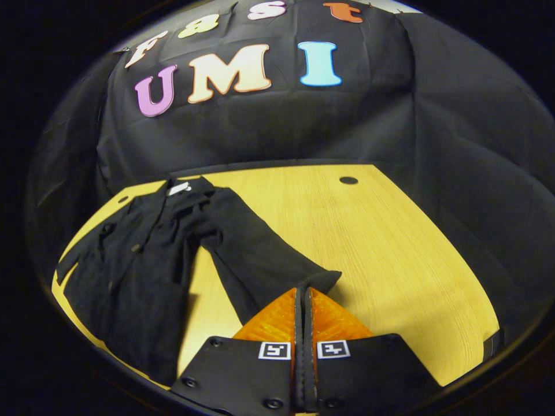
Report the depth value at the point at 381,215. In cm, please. about 34.9 cm
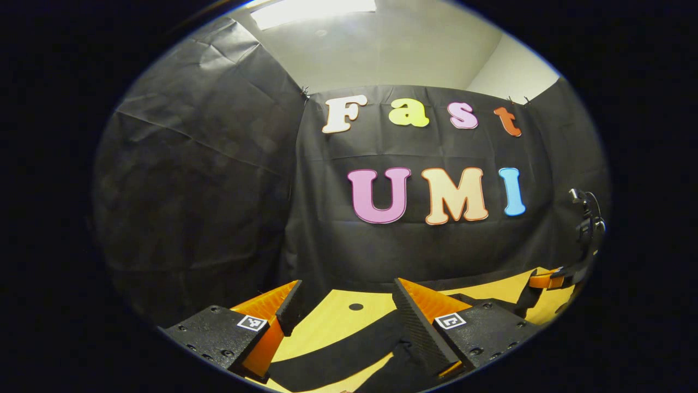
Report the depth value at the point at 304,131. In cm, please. about 97.8 cm
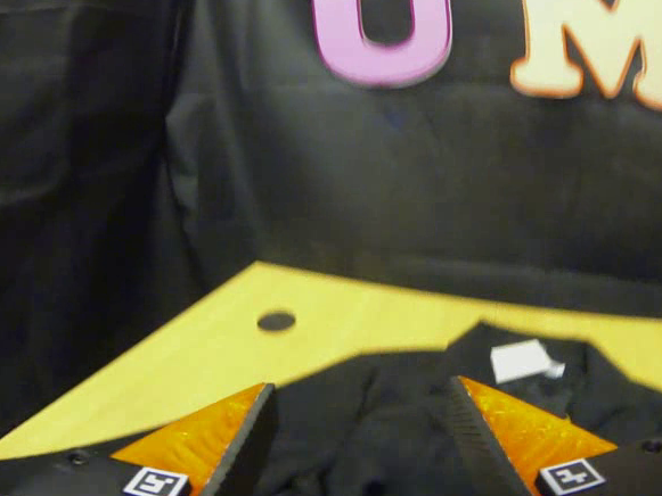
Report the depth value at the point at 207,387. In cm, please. about 35.4 cm
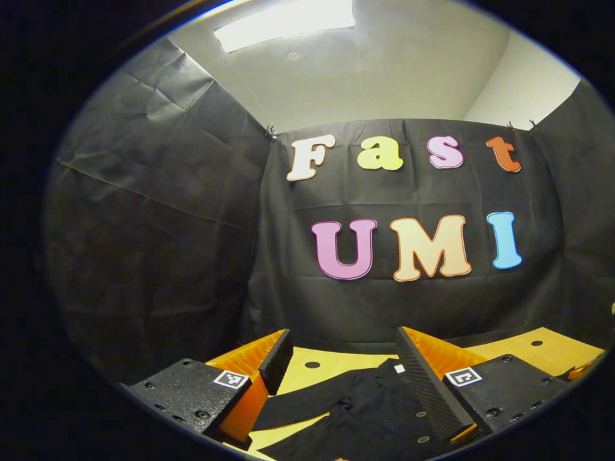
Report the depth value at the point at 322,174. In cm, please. about 99.5 cm
